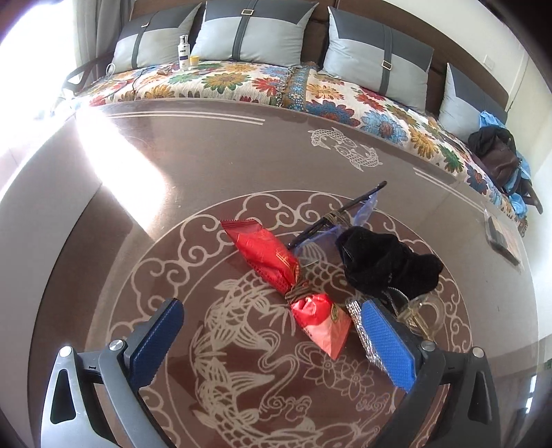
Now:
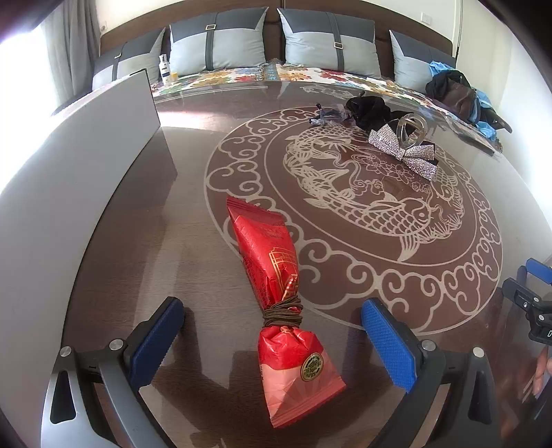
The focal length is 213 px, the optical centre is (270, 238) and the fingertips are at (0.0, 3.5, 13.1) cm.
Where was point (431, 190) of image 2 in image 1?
[386, 402]
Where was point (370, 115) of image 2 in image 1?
[368, 276]
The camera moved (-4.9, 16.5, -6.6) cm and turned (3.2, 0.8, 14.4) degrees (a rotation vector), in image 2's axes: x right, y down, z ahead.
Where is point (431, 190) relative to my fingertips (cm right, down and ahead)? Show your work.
Match in image 1: (386, 402)
Lens distortion: too large to triangulate
Depth by eye ≈ 17.6 cm
Right of the camera ≈ 17.3 cm
Down from the camera ≈ -5.3 cm
Offset = (right, down, depth) − fingertips = (17.3, -5.3, 17.6) − (0.0, 3.5, 13.1) = (17.3, -8.8, 4.5) cm
Is that point where the fingertips would close? no
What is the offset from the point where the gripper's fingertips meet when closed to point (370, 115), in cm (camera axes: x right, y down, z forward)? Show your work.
Match in image 1: (368, 276)
Lens distortion: too large to triangulate
Depth by eye ≈ 20.1 cm
Right of the camera ≈ 11.9 cm
Down from the camera ≈ -14.7 cm
Offset = (right, down, depth) − fingertips = (11.9, -14.7, 20.1) − (0.0, 3.5, 13.1) = (11.9, -18.2, 7.0) cm
Is that point where the fingertips would close? no
